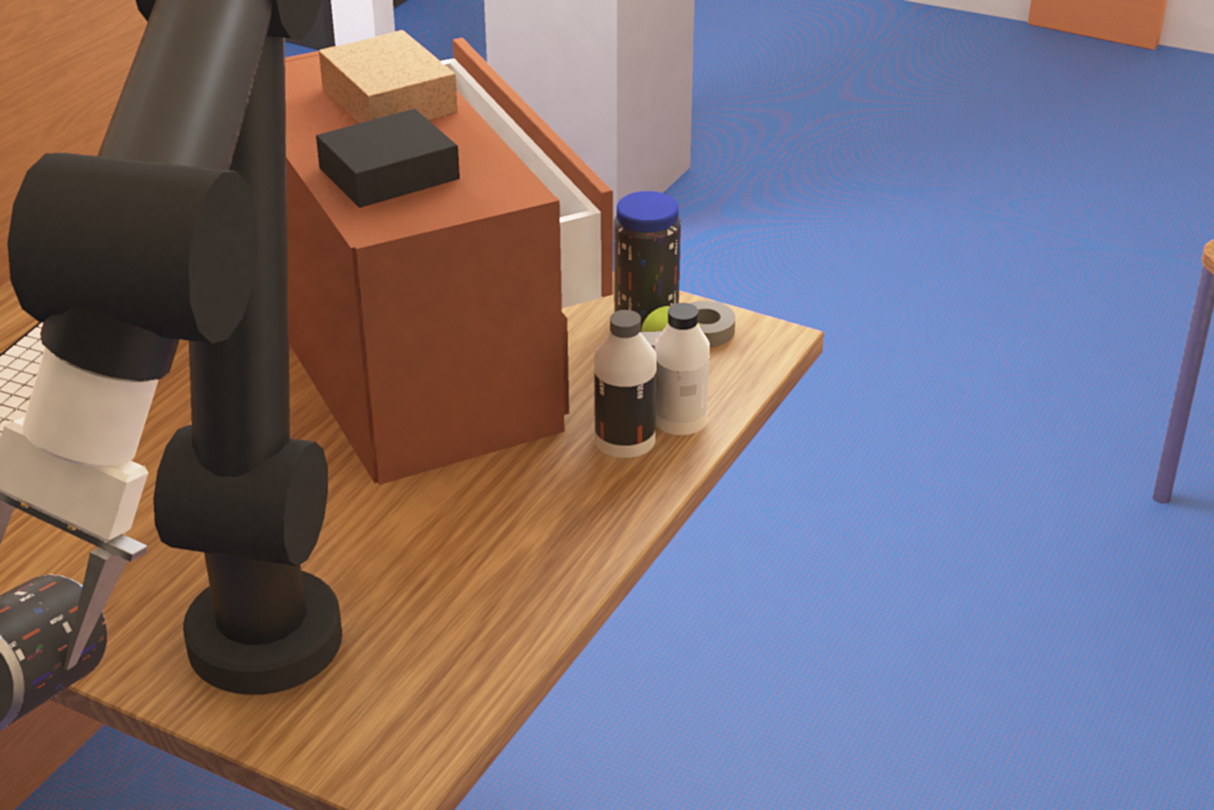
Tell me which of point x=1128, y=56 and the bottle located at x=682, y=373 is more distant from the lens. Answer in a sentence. In this photo, of point x=1128, y=56 and the bottle located at x=682, y=373, the more distant one is point x=1128, y=56.
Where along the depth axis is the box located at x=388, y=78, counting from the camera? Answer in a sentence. In camera coordinates, the box located at x=388, y=78 has a depth of 1.83 m.
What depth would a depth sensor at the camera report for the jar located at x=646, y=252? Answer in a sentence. From the lens, the jar located at x=646, y=252 is about 1.96 m away.
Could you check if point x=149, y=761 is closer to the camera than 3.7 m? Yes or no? Yes.
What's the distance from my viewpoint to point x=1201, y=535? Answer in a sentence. Point x=1201, y=535 lies at roughly 2.84 m from the camera.
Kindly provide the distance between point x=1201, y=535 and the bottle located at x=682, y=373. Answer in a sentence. distance from point x=1201, y=535 to the bottle located at x=682, y=373 is roughly 1.34 m
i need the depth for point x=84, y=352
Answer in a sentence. The z-distance from the camera to point x=84, y=352 is 1.08 m.
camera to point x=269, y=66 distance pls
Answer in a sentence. Point x=269, y=66 sits 1.37 m from the camera.
